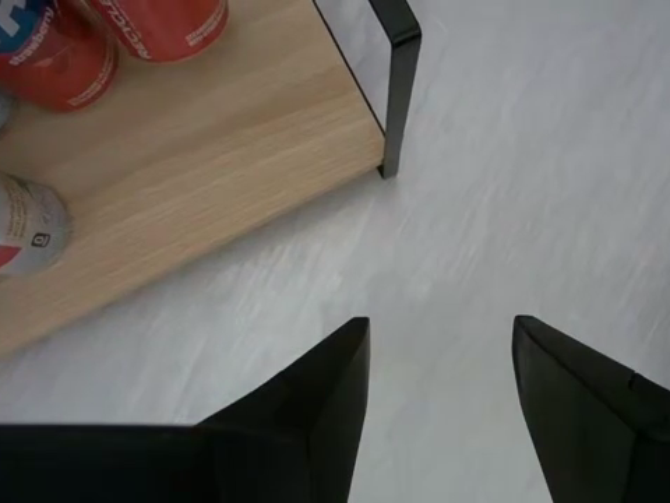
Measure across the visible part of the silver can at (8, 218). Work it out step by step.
Physical size ~ 5.1 cm
Edges: (8, 175), (8, 273)
Apparent size = 273 - 175 = 98 px
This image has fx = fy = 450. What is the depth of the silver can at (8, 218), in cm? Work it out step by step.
Depth = focal length * physical size / apparent size = 450 * 5.1 / 98 = 23.4 cm
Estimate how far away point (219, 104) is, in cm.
27.2
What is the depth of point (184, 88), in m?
0.27
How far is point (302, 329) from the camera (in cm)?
31.3
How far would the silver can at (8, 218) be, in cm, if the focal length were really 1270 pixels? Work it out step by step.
Depth = focal length * physical size / apparent size = 1270 * 5.1 / 98 = 66.1 cm
